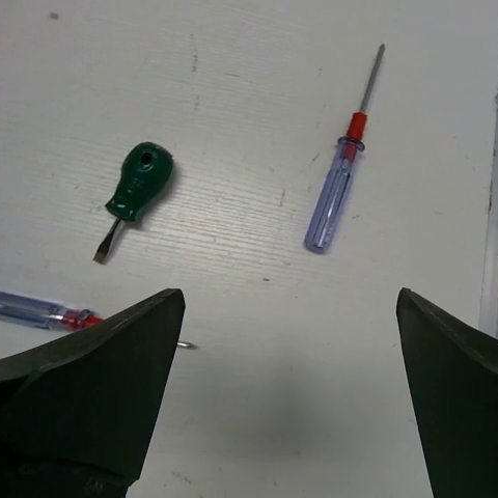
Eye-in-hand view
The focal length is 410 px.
To be horizontally centred in the photo, the stubby dark-green screwdriver @ [147, 165] would need to move right.
To line up with the blue-and-red screwdriver @ [334, 192], the gripper should sidestep right.
